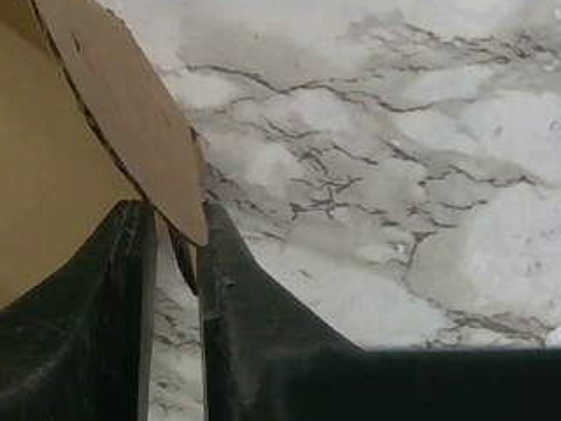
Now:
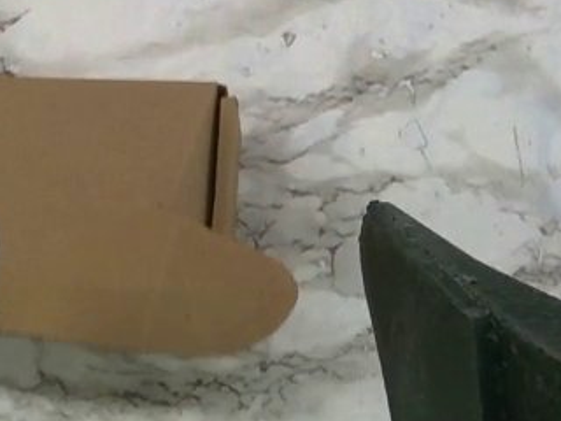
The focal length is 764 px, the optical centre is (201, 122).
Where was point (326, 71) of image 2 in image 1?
[490, 14]
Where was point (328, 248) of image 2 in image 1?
[415, 233]
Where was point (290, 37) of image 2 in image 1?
out of view
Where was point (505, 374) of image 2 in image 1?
on the gripper
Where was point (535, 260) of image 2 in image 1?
out of view
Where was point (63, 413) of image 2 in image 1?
hidden
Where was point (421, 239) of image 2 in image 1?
on the gripper
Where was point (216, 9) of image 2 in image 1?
out of view
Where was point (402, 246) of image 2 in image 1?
on the gripper
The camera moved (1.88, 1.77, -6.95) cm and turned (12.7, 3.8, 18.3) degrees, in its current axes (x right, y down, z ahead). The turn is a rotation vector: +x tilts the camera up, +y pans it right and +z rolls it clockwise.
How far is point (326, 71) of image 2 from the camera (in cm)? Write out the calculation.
Same point in image 1: (490, 14)
Lens distortion: small
With the camera's turn undone = (490, 14) rotated by (-12.7, -3.8, -18.3) degrees = (409, 108)
Parallax in x = 409 - 326 = 83 px
Pixels from centre = 409 - 201 = 208 px
Depth = (focal length * move right - pixels from centre * move ahead) / parallax = (764 * 1.88 - 208 * (-6.95)) / 83 = (1436.32 - (-1445.6)) / 83 = 2881.92 / 83 = 34.7 cm
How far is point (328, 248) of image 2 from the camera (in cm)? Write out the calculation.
Same point in image 1: (415, 233)
Lens distortion: small
With the camera's turn undone = (415, 233) rotated by (-12.7, -3.8, -18.3) degrees = (423, 339)
Parallax in x = 423 - 328 = 95 px
Pixels from centre = 423 - 201 = 222 px
Depth = (focal length * move right - pixels from centre * move ahead) / parallax = (764 * 1.88 - 222 * (-6.95)) / 95 = (1436.32 - (-1542.9)) / 95 = 2979.22 / 95 = 31.4 cm
